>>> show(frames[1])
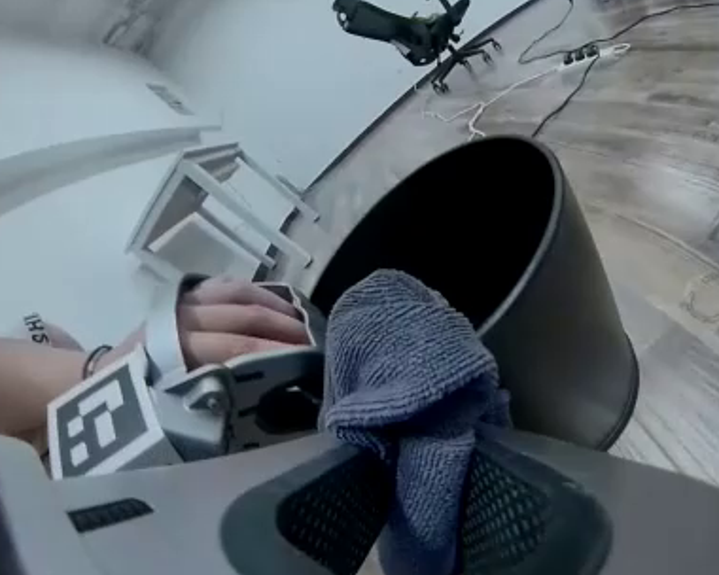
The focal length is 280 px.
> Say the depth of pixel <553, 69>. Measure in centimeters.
74.9 cm.
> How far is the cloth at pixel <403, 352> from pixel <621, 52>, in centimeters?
110.2 cm.
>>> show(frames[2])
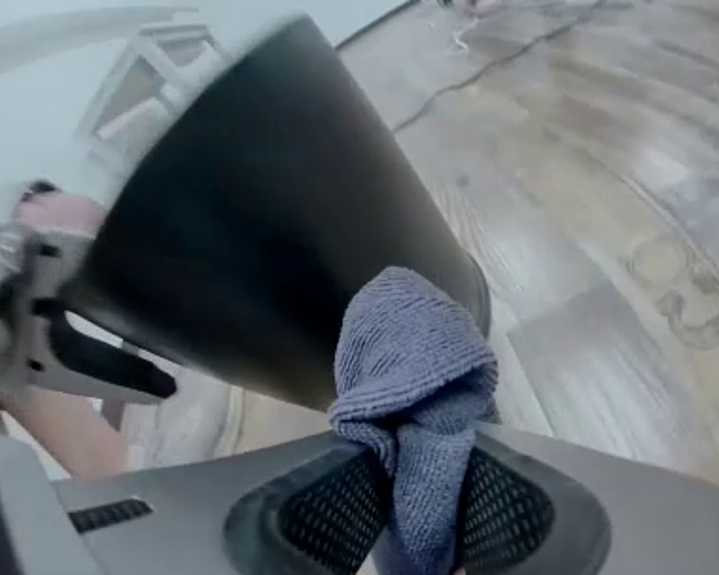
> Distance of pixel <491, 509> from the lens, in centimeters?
6.6 cm.
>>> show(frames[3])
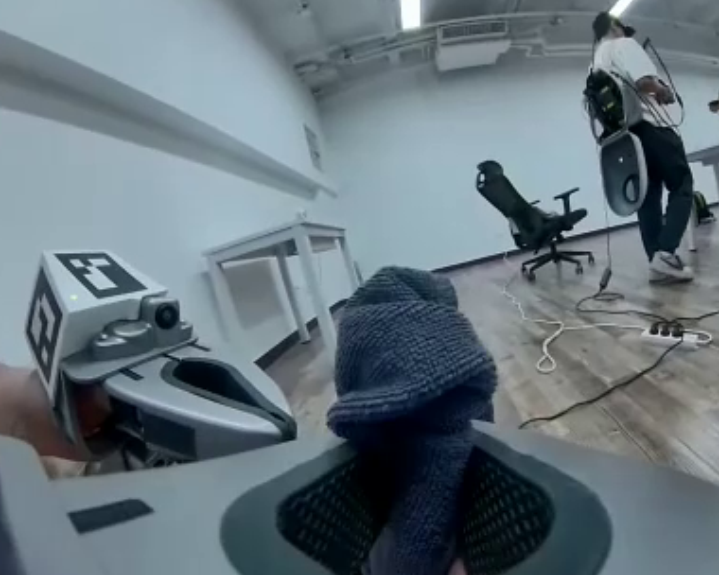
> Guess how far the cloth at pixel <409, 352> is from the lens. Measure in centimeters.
7.7 cm.
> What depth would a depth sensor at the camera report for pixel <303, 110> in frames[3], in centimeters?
319.0 cm.
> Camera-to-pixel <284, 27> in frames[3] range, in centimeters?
233.3 cm.
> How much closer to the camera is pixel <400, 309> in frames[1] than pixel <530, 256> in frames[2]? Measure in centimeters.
15.7 cm.
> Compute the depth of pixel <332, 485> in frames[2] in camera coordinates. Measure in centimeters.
6.9 cm.
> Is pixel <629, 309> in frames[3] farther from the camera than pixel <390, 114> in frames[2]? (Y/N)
Y.
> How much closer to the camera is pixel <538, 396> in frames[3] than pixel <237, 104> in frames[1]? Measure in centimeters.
237.7 cm.
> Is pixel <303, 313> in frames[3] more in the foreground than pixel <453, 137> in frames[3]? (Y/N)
Y.
